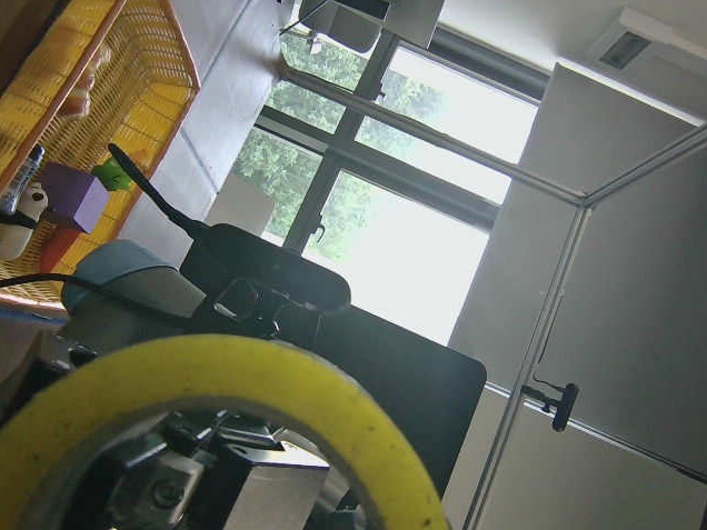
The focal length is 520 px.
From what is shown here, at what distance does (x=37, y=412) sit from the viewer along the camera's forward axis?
0.361 ft

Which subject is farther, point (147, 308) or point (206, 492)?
point (147, 308)

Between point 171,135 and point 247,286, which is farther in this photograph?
point 171,135

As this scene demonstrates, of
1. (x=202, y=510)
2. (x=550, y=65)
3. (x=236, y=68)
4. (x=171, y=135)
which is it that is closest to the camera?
(x=202, y=510)

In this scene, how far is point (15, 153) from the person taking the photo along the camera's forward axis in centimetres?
49.3

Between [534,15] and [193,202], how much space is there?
7.018 feet

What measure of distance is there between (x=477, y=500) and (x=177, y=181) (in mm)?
1035

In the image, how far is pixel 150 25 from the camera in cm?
66.5

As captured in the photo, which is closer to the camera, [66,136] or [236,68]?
[66,136]

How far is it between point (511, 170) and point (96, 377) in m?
1.393

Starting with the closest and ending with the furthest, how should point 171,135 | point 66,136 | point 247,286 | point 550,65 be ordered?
point 247,286, point 66,136, point 171,135, point 550,65

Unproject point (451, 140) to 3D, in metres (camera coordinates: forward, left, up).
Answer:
(1.392, -0.264, 0.335)

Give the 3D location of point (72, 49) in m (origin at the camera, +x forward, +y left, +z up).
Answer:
(0.526, 0.286, 0.220)

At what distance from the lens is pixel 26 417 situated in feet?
0.361

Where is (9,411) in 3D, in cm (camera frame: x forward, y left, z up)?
(15.3, 10.2, -4.4)

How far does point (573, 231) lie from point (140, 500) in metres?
1.406

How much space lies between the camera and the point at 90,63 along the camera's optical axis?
557 mm

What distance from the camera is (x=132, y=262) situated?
398 millimetres

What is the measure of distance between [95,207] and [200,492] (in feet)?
1.906

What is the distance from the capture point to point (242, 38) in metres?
1.080

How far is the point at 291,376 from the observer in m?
0.084

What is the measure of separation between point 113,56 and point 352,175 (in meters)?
2.276

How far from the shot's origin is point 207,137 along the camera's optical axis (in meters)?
1.118
